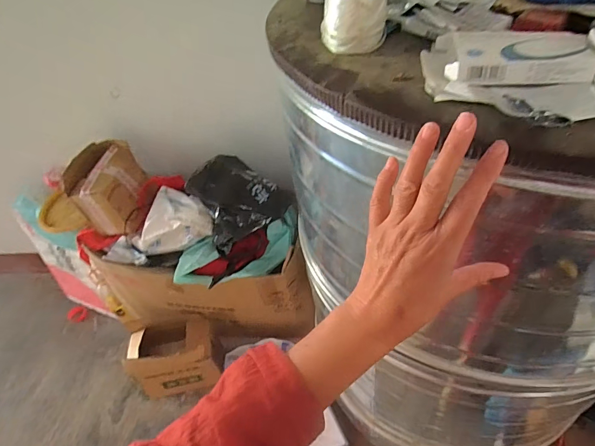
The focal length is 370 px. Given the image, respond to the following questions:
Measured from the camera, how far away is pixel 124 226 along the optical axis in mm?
1172

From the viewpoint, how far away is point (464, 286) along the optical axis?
28.8 cm

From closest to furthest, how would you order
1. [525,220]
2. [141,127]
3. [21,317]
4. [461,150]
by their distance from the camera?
[461,150], [525,220], [141,127], [21,317]

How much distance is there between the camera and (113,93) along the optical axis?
125.9 centimetres

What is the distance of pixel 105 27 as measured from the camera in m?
1.25

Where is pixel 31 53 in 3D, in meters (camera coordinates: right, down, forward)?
(-1.208, -0.773, 1.806)

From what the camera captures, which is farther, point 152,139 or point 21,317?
point 21,317

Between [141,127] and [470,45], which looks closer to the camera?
[470,45]

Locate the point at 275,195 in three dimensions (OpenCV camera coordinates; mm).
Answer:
(-65, -87, 1169)

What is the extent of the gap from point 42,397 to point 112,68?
1.28 metres

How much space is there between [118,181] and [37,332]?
98.4 centimetres

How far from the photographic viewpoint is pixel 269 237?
118.9 cm

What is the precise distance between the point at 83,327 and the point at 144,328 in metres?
0.52

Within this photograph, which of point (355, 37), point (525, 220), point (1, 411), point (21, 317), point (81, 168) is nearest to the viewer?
point (525, 220)

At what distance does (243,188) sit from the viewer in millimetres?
1101

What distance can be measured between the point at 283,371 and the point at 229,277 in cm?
83.7

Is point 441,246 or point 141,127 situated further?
point 141,127

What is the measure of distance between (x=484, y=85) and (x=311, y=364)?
0.927 feet

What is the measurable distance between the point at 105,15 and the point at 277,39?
103.5 centimetres

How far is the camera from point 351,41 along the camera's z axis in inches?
15.92

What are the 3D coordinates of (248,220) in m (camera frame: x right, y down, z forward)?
(-0.142, -0.006, 1.110)

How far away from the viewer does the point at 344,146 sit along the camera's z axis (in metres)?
0.40

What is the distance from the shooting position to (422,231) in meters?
0.27
